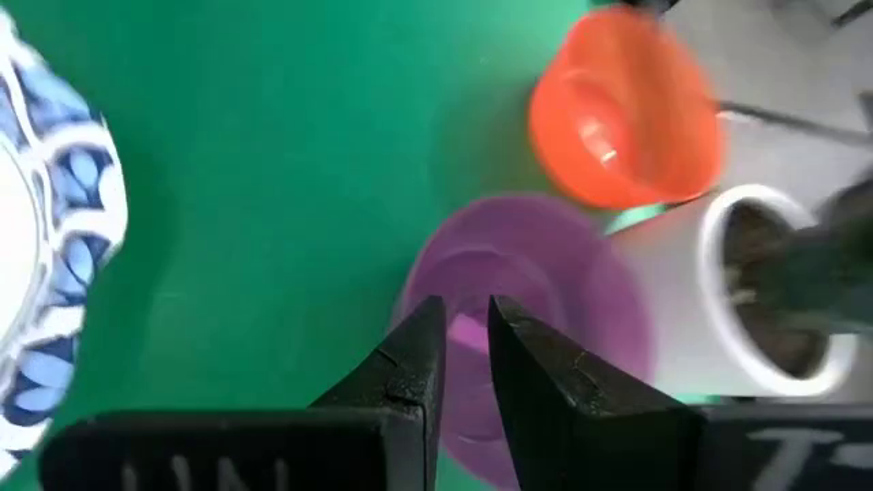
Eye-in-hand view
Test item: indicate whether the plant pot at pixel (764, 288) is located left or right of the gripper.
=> right
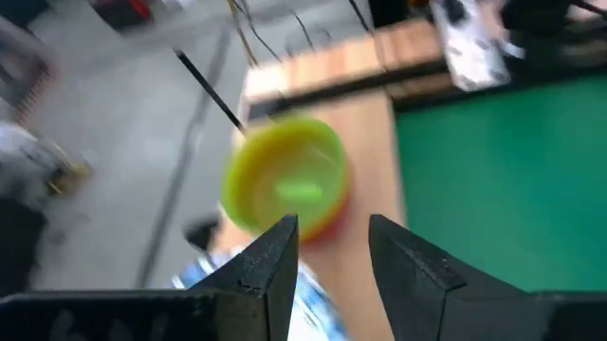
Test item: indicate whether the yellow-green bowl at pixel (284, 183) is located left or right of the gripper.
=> left
